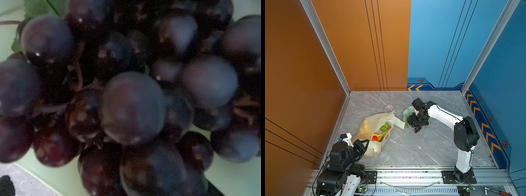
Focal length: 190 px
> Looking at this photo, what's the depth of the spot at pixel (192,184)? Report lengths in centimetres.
8.0 cm.
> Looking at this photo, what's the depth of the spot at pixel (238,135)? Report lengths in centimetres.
8.6 cm.
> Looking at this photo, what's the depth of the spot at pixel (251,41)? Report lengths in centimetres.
6.6 cm.
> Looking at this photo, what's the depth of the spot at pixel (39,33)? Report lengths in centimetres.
6.0 cm.
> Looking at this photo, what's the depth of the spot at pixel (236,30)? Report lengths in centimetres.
6.8 cm.
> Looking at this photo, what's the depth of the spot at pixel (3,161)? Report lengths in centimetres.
6.7 cm.
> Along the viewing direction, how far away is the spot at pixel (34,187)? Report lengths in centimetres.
20.5 cm.
